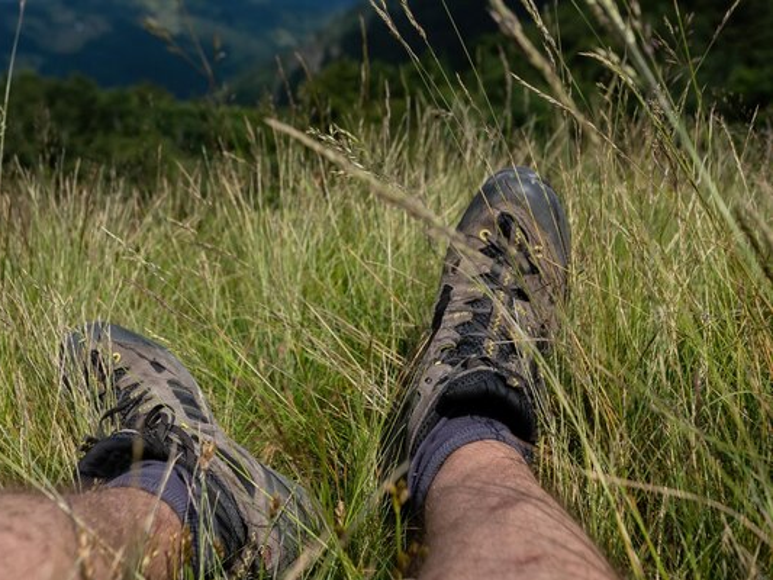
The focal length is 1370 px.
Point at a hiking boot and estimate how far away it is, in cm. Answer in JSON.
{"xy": [495, 311], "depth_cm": 122.5}
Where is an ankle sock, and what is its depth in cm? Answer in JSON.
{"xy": [448, 445], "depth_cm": 107.1}
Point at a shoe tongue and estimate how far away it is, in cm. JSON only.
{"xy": [489, 402], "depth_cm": 111.8}
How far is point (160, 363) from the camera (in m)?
1.244
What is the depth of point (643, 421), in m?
1.027
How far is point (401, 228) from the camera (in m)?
1.575
